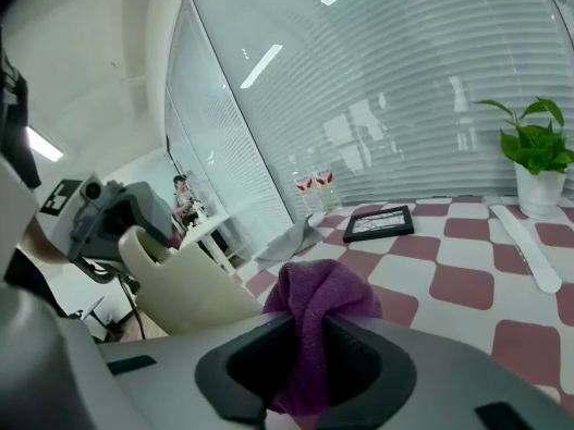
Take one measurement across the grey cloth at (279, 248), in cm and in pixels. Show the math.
Physical size: about 19.3 cm
Endpoints: (257, 262), (313, 228)
Size in the image = sqrt((313 - 257)^2 + (262 - 228)^2) = 66 px
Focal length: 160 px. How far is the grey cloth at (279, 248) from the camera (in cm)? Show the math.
Depth = focal length * physical size / size in the image = 160 * 19.3 / 66 = 46.8 cm
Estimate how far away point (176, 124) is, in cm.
134.8
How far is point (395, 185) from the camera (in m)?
0.456
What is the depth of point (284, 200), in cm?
85.4
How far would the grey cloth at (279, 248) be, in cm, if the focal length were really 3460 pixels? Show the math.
Depth = focal length * physical size / size in the image = 3460 * 19.3 / 66 = 1011.8 cm
